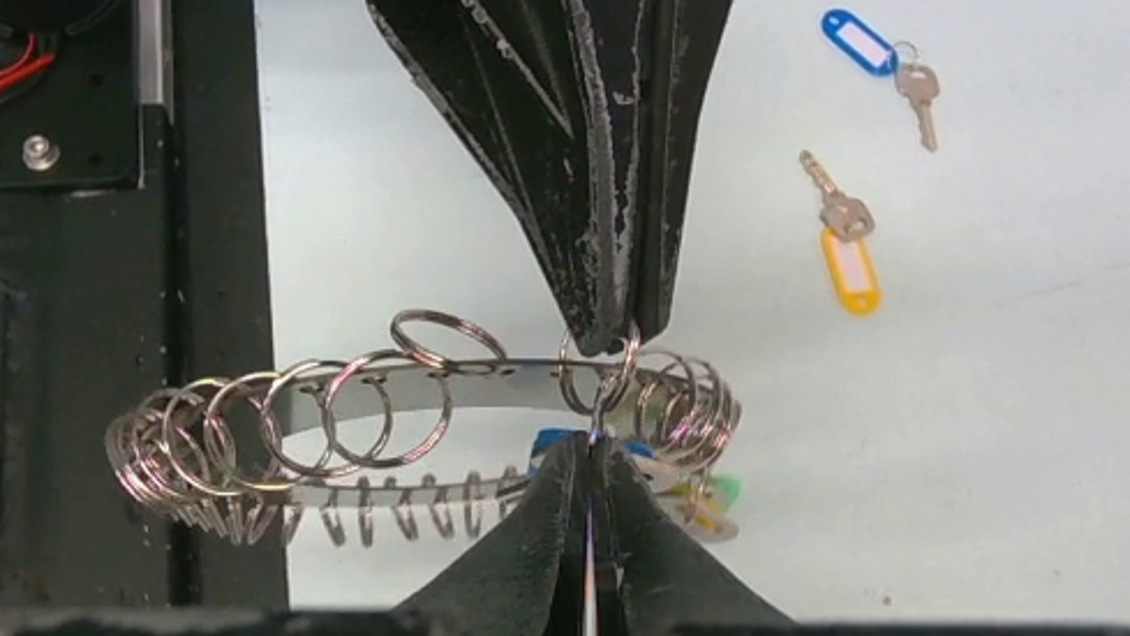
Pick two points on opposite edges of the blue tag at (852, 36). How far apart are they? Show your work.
True span ≈ 4.8 cm
Endpoints: (826, 14), (893, 70)
Span in the image = √((893 − 826)² + (70 − 14)²) = 87 px
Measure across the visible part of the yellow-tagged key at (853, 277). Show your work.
True span ≈ 3.8 cm
Endpoints: (842, 241), (866, 314)
Span in the image = √((866 − 842)² + (314 − 241)²) = 77 px
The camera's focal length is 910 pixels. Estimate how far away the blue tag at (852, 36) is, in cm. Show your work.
Distance = focal length × true span ÷ span in the image = 910 × 4.8 ÷ 87 = 50.2 cm
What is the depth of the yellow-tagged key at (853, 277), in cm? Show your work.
Distance = focal length × true span ÷ span in the image = 910 × 3.8 ÷ 77 = 44.9 cm
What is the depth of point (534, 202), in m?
0.158
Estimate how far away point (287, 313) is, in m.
0.387
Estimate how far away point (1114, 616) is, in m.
0.409
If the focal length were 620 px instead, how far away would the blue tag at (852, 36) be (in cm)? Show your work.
Distance = focal length × true span ÷ span in the image = 620 × 4.8 ÷ 87 = 34.2 cm
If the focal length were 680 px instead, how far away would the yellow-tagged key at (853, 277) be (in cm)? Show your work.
Distance = focal length × true span ÷ span in the image = 680 × 3.8 ÷ 77 = 33.6 cm
